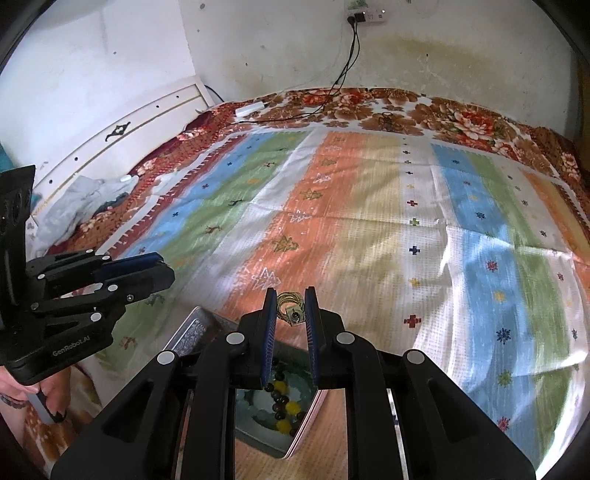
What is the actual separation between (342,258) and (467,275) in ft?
0.614

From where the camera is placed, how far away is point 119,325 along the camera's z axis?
0.819ft

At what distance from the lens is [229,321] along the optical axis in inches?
7.50

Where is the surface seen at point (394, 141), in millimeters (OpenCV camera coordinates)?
(285, -284, 553)

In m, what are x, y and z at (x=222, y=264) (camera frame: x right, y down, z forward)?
(-0.107, 0.034, 0.324)

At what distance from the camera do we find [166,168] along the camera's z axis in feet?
2.157

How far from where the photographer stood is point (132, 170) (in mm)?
713

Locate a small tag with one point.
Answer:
[291, 309]

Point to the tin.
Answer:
(295, 438)

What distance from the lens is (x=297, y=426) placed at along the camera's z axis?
150 millimetres

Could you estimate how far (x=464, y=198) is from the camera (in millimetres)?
347

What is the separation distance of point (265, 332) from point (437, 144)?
0.703m

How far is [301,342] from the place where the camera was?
22.6 centimetres

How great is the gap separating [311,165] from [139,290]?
0.462 m

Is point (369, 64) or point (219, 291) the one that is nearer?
point (219, 291)

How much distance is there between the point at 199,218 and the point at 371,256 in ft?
1.070

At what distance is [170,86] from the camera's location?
861 mm

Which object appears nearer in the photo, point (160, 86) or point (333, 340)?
point (333, 340)

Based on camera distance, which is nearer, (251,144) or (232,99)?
(251,144)
